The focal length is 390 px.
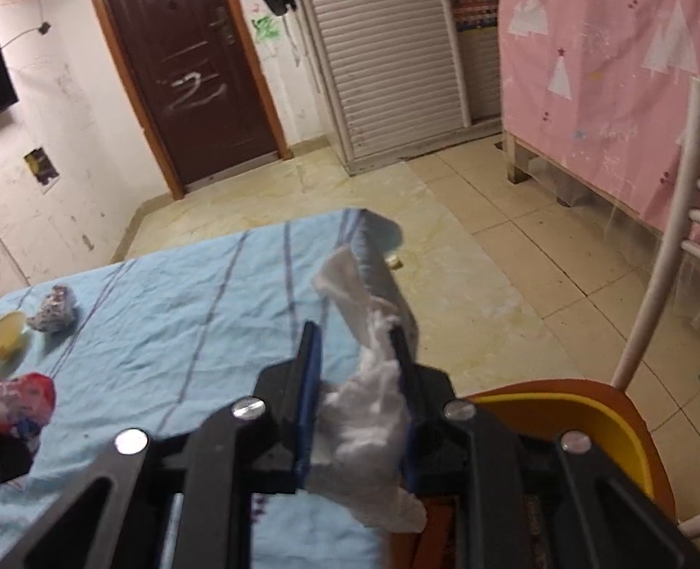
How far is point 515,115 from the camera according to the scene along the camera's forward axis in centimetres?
137.0

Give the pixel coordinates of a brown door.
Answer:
(183, 40)

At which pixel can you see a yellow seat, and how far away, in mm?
(594, 415), 252 mm

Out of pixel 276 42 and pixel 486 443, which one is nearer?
pixel 486 443

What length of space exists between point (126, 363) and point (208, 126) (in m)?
2.47

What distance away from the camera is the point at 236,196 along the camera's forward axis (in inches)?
90.02

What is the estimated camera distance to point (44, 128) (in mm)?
1442

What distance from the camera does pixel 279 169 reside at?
2426 mm

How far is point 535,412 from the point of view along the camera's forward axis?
0.934 feet

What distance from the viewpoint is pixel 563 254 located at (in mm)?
1245

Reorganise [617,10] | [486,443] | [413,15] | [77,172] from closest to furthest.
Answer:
[486,443] → [617,10] → [413,15] → [77,172]

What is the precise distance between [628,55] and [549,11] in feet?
1.20

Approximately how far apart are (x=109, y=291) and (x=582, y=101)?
1.35 m

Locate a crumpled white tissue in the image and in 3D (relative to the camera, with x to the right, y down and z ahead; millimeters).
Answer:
(367,408), at (4, 32, 96)

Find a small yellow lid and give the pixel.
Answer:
(2, 334)

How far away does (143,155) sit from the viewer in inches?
90.25

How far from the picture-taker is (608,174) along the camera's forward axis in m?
1.00

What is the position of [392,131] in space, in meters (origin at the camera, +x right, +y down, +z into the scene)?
(0.234, -0.830, 1.969)

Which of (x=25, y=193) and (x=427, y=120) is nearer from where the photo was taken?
(x=25, y=193)

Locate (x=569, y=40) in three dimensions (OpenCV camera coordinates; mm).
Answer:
(733, -787, 925)

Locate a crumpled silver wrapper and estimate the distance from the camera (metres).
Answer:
(54, 309), 0.301 metres

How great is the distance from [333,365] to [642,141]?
1141mm
